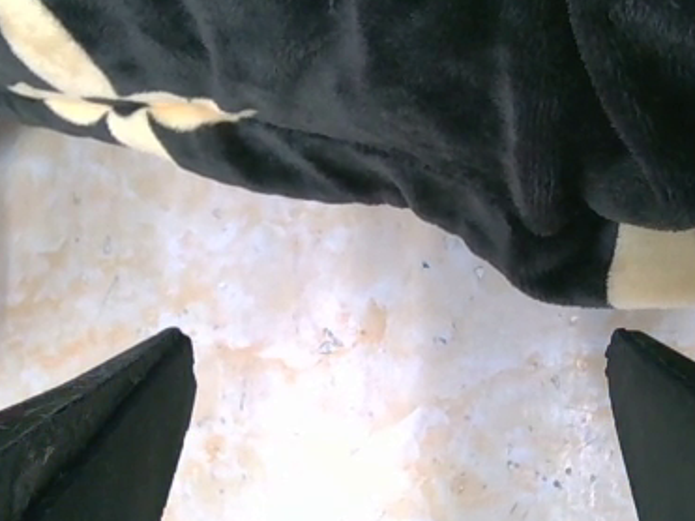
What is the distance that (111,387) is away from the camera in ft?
0.371

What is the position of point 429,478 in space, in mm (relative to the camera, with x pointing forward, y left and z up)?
(327, -37, -97)

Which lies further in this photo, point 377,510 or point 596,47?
point 377,510

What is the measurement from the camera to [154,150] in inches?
12.95

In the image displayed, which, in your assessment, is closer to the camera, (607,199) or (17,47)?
(607,199)

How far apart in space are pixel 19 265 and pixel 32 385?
2.87 inches

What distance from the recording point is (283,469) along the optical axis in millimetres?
366

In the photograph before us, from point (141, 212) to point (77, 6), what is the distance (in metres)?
0.191

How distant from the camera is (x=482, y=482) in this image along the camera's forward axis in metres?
0.315

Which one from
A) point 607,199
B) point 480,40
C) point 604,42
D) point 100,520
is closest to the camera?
point 100,520

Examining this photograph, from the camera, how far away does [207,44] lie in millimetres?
233

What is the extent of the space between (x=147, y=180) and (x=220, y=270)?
72mm

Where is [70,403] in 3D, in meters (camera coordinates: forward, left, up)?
(0.105, 0.038, -0.020)

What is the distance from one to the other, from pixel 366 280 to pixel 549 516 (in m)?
0.132

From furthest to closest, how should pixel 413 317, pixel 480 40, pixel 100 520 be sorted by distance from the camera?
1. pixel 413 317
2. pixel 480 40
3. pixel 100 520

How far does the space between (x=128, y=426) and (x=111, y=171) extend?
33.8 centimetres

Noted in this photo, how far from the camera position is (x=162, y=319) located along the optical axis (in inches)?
16.09

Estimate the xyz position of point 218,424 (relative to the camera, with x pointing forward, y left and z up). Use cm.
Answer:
(38.7, 6.5, -8.4)

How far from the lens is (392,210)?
34.2 cm

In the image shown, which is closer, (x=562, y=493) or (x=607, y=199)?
(x=607, y=199)

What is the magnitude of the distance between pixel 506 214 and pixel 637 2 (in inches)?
3.93

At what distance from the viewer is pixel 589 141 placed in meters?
0.177

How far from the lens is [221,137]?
297 mm
